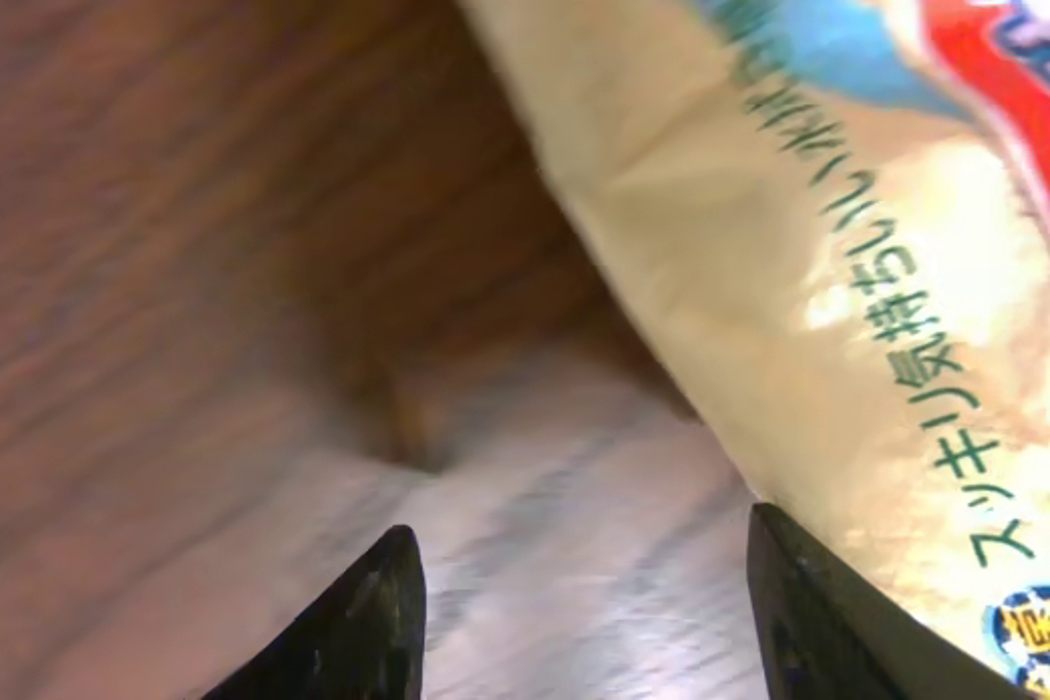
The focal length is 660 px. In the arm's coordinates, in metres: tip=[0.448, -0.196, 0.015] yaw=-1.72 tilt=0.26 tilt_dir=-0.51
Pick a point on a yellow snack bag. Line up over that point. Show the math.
Yellow snack bag: pixel (894, 216)
Where the gripper would land: (552, 500)
Offset right in the image: about 0.039 m
Offset up in the image: about 0.051 m
Image right, in the arm's axes = (cos(yaw), sin(yaw)) = (cos(-1.72), sin(-1.72)) = (-0.149, -0.989)
Image up, in the arm's axes = (-sin(yaw), cos(yaw)) = (0.989, -0.149)
Move = offset right * image right + offset up * image up = 0.039 * (-0.149, -0.989) + 0.051 * (0.989, -0.149) = (0.045, -0.046) m
Target = tip + move = (0.448, -0.196) + (0.045, -0.046) = (0.493, -0.242) m
Length of the move = sqrt(0.045^2 + (-0.046)^2) = 0.064 m
Lined up before the move (within 0.02 m)? 0.064 >= 0.02, so no
